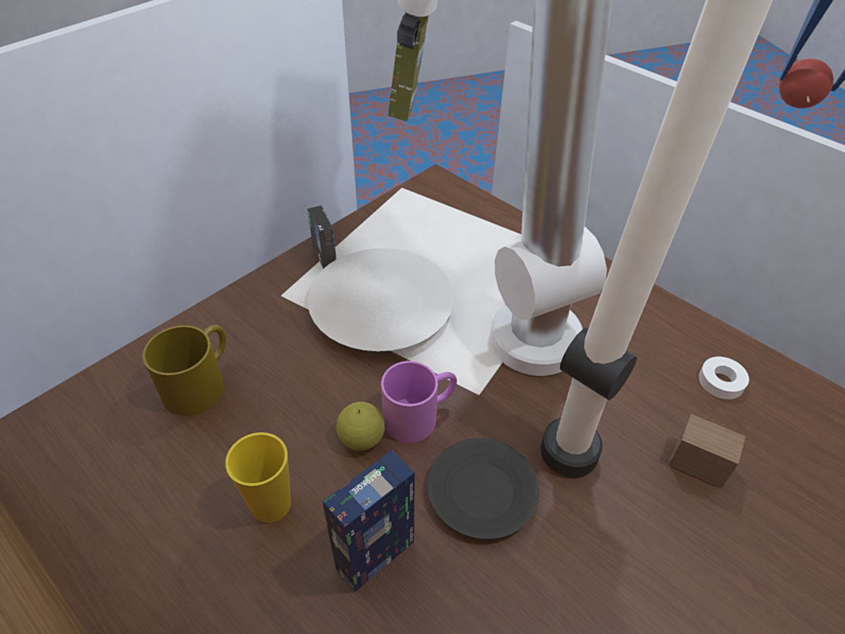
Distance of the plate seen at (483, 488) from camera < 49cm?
No.
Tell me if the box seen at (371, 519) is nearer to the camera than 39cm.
No.
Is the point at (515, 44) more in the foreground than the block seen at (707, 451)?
No.
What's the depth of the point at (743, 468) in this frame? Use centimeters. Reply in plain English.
I'd estimate 89.4cm.
